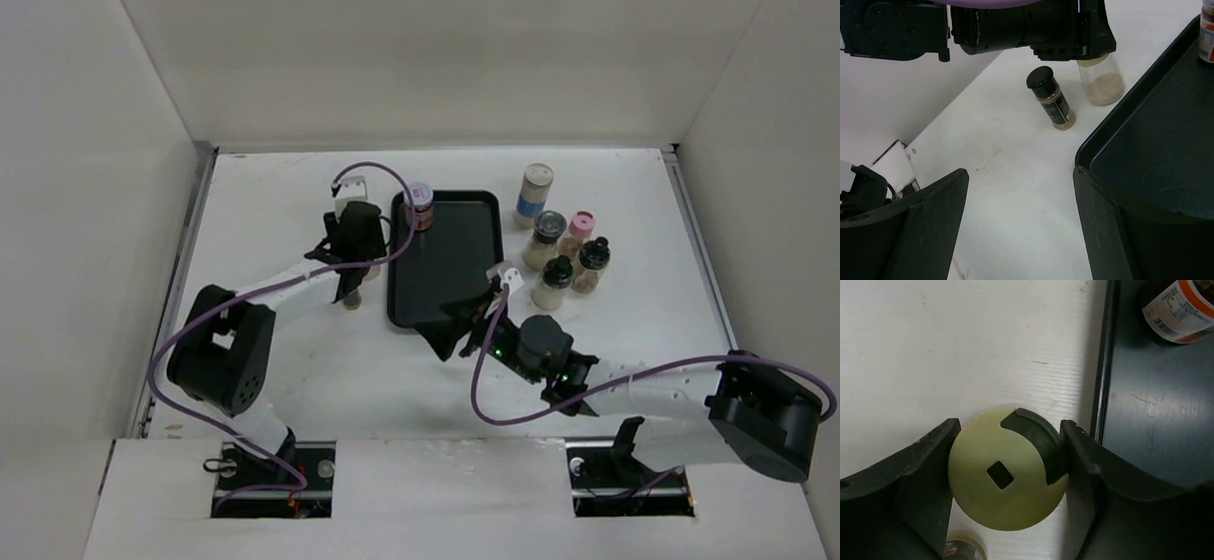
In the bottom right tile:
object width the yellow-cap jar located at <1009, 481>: 0.05 m.
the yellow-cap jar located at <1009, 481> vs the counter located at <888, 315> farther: The counter.
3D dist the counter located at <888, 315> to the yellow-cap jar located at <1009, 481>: 0.17 m.
